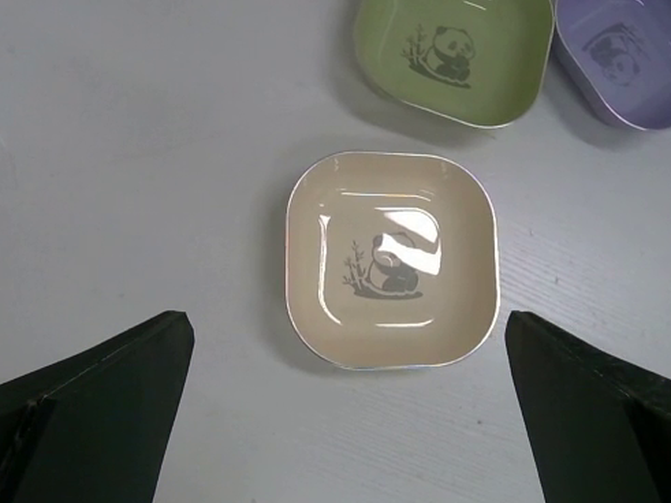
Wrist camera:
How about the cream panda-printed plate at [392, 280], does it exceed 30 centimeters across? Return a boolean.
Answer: false
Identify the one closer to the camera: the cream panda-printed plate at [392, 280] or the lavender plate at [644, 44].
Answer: cream panda-printed plate
